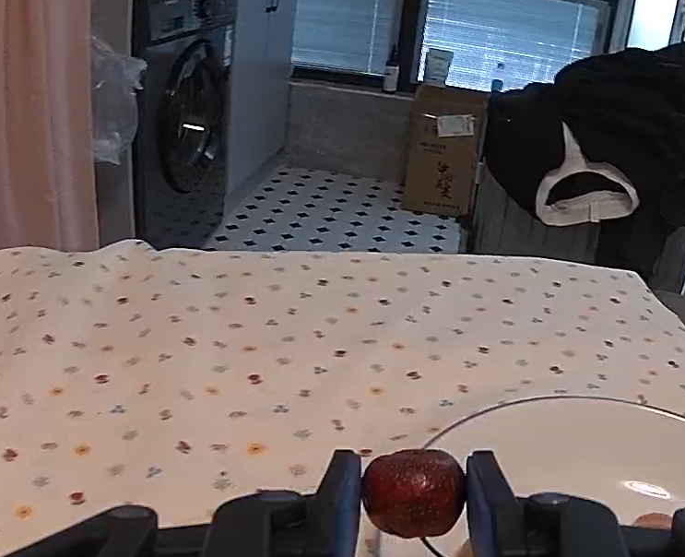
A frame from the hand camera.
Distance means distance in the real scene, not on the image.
Going straight from pixel 582,279 to pixel 298,420 covers 28.2 cm.
The depth at pixel 672,27 is 166.0 cm.
From the lens, pixel 265,262 is about 48.9 cm away.
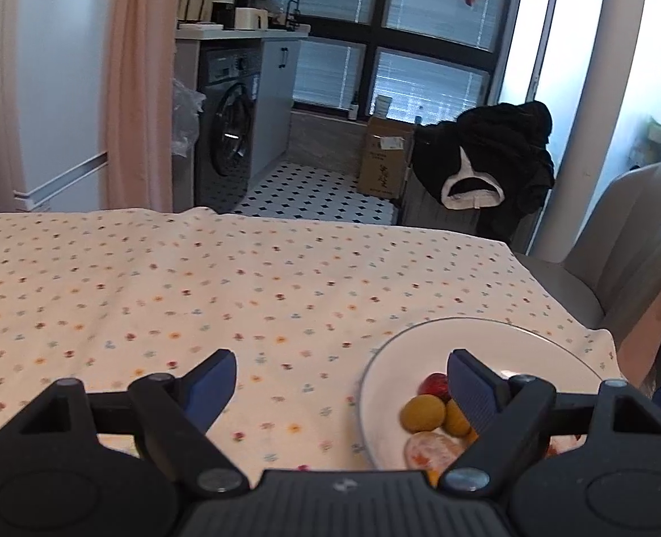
Going straight from pixel 543,31 to pixel 153,30 covers 156.9 cm.
The depth at pixel 407,120 is 264.2 cm.
From the lens, pixel 543,31 is about 147.4 cm away.
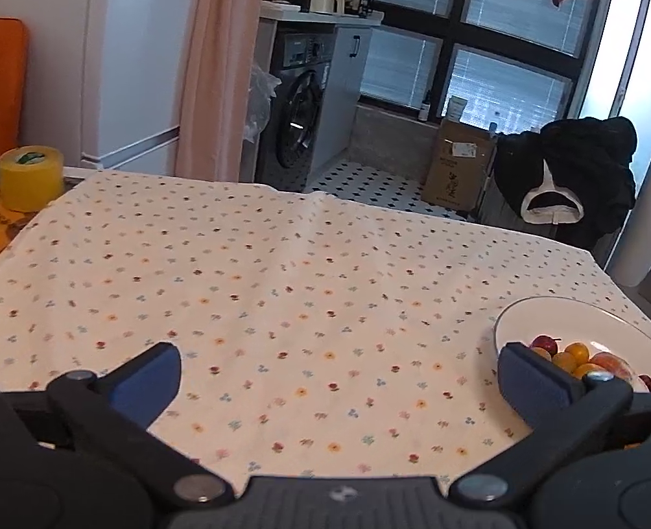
Going straight from pixel 332,209 to pixel 244,385 covers 31.8 cm.
The depth at pixel 64,220 is 42.0 cm.
From the lens, pixel 290,57 is about 168.6 cm away.
